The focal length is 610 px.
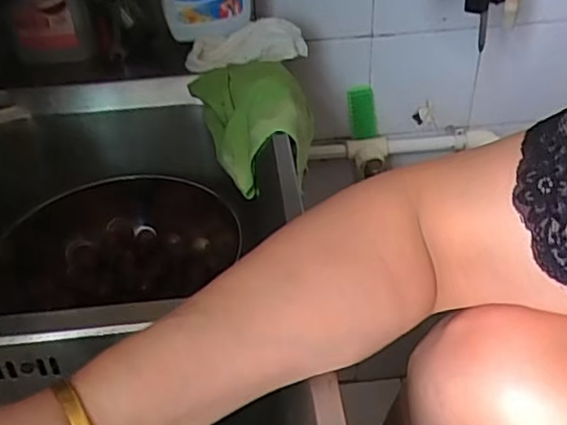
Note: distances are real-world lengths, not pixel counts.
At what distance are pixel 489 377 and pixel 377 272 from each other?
8.8 cm

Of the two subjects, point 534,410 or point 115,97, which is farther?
point 115,97

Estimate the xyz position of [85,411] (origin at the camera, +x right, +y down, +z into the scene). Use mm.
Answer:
(-86, 86, 263)

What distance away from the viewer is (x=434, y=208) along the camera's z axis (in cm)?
33.9

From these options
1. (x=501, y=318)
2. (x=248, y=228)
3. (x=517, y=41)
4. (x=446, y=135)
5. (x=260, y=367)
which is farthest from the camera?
(x=446, y=135)

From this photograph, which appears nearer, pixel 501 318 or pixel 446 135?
pixel 501 318

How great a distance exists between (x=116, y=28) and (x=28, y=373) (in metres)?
0.428

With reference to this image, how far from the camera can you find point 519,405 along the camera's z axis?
0.332m

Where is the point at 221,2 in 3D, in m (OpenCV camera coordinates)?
(-0.071, -0.238, 0.688)

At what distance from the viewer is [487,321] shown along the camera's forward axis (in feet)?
1.176

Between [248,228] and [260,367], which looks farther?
[248,228]

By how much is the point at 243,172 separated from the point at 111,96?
18.1 cm

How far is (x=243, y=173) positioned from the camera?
2.023 ft

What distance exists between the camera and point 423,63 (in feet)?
2.969

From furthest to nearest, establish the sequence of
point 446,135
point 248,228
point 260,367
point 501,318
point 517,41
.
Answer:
point 446,135 > point 517,41 > point 248,228 > point 501,318 > point 260,367

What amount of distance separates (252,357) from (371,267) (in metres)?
0.080

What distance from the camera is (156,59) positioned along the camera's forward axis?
72.6cm

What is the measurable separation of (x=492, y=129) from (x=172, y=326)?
717 millimetres

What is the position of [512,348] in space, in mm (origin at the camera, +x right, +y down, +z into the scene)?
(129, 77, 342)

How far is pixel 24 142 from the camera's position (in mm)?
637

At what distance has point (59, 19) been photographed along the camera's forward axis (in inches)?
27.61

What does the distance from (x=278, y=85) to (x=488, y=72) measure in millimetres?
327

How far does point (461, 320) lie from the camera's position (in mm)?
376
